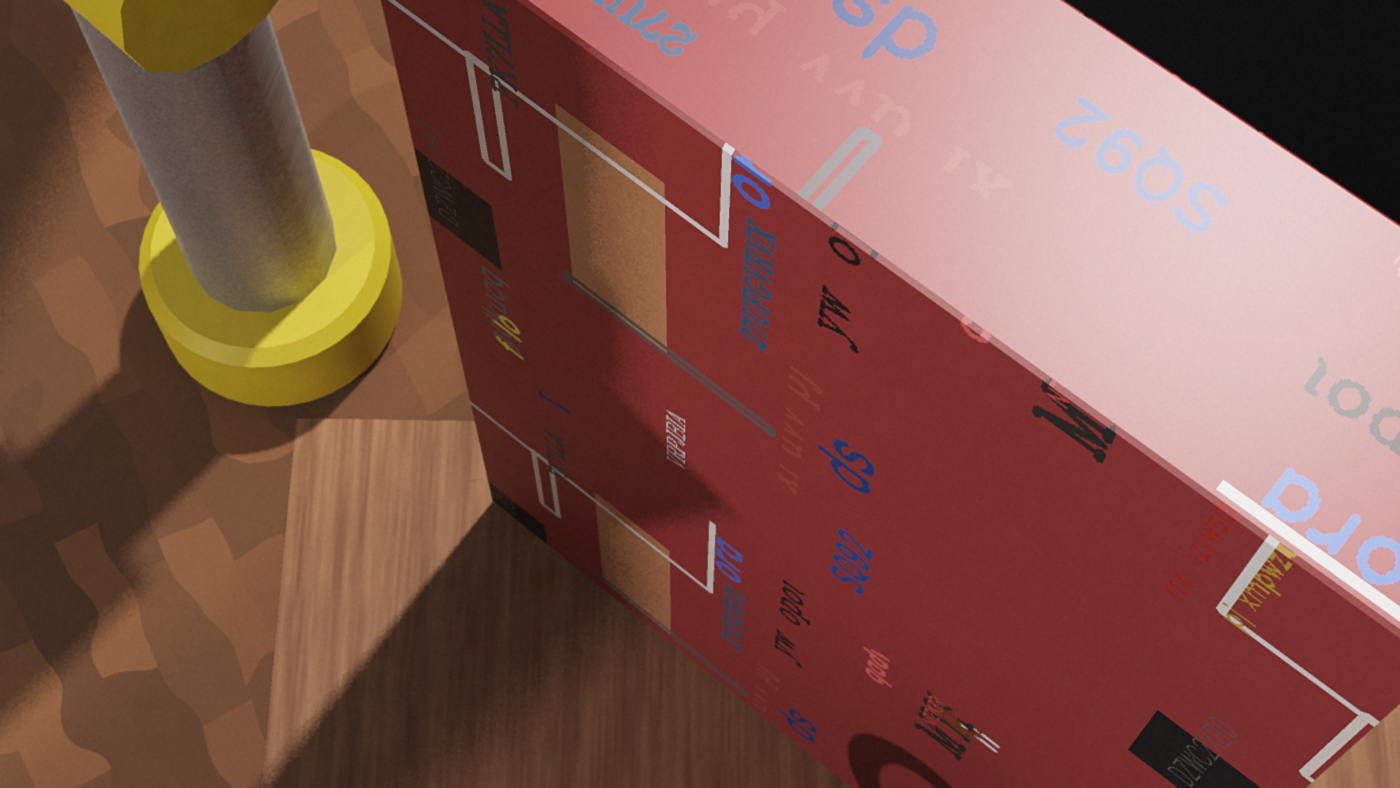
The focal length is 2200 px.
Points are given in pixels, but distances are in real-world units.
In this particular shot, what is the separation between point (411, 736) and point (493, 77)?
260 mm

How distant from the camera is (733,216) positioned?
13.92 inches

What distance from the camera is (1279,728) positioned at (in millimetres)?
359

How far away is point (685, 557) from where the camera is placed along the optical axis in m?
0.525

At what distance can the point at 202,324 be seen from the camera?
59.9cm

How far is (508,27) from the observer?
358 mm

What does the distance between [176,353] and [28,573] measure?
0.073m

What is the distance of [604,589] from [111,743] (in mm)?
138

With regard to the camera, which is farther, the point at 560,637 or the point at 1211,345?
the point at 560,637

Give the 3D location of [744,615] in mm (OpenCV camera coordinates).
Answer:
(11, 53, 528)

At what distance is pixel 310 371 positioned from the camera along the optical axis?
60.8 cm

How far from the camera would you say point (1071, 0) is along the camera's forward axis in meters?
1.144

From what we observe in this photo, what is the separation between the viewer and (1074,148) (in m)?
0.337

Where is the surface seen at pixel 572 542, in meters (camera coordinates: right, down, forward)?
(-0.034, 0.040, 0.589)

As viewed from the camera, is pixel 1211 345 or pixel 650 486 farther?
pixel 650 486

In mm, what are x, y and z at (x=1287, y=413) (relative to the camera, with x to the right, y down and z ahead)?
(85, 3, 319)

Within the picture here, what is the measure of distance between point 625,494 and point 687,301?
5.13 inches

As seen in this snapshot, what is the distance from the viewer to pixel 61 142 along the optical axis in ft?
2.171

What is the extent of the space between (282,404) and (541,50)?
0.948ft

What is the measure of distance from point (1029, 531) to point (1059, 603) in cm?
2.2

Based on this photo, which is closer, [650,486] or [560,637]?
[650,486]

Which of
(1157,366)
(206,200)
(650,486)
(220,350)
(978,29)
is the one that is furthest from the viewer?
(220,350)

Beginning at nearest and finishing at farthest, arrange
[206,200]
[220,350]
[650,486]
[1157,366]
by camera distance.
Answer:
1. [1157,366]
2. [650,486]
3. [206,200]
4. [220,350]
